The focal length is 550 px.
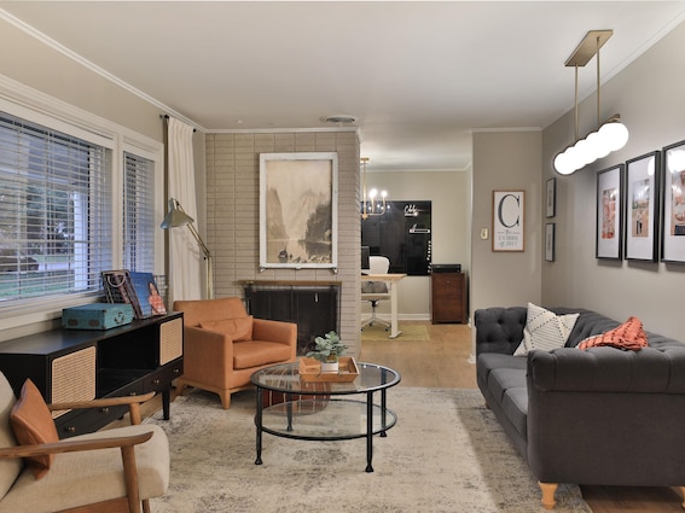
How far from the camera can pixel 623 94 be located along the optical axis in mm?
3764

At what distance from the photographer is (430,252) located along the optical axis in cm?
929

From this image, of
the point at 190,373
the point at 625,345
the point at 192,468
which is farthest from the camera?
the point at 190,373

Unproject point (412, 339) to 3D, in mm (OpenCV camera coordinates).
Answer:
(960, 1142, 7473)

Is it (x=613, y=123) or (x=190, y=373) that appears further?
(x=190, y=373)

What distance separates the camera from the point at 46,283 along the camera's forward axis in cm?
351

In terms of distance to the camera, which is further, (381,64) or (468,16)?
(381,64)

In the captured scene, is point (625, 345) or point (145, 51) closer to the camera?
point (625, 345)

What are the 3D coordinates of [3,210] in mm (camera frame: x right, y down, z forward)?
(-1919, -260, 3101)

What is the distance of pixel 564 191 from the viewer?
5.07 metres

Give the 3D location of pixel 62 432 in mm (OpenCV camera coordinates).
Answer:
(-1399, 880, 2736)

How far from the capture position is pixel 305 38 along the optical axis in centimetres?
329

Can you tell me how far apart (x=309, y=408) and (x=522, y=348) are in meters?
1.69

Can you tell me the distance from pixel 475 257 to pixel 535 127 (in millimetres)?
1516

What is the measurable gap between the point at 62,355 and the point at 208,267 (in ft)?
9.86

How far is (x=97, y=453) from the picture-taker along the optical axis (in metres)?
2.24

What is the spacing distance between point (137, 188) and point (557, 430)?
377 cm

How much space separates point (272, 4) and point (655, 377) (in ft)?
8.66

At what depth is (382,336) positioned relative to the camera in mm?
7840

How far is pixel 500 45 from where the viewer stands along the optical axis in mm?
3389

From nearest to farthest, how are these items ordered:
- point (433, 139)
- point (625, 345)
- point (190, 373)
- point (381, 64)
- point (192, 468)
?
point (625, 345)
point (192, 468)
point (381, 64)
point (190, 373)
point (433, 139)

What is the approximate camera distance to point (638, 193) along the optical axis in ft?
11.5

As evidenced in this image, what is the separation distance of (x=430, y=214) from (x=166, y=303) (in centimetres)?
532
